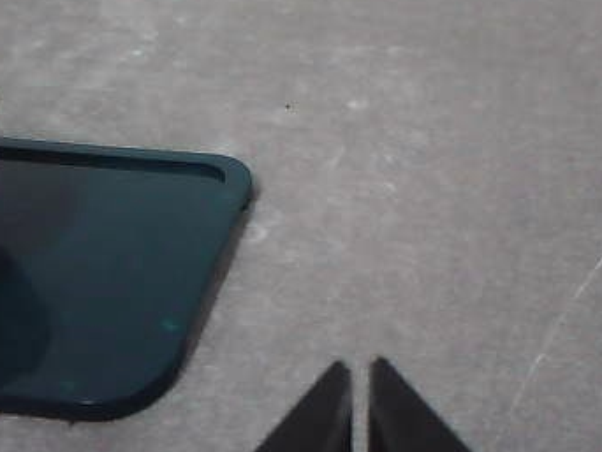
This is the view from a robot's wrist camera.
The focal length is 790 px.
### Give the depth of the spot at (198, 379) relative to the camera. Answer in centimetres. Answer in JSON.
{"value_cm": 28.4}

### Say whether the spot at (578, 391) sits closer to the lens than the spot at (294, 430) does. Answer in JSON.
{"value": false}

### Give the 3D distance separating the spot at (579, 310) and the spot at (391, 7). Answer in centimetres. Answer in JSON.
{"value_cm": 34.4}

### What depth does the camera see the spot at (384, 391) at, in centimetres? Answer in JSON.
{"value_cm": 10.9}

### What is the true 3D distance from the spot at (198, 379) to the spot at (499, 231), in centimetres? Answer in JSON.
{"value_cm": 15.2}

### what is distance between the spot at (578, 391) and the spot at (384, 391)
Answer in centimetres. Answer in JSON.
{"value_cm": 19.1}

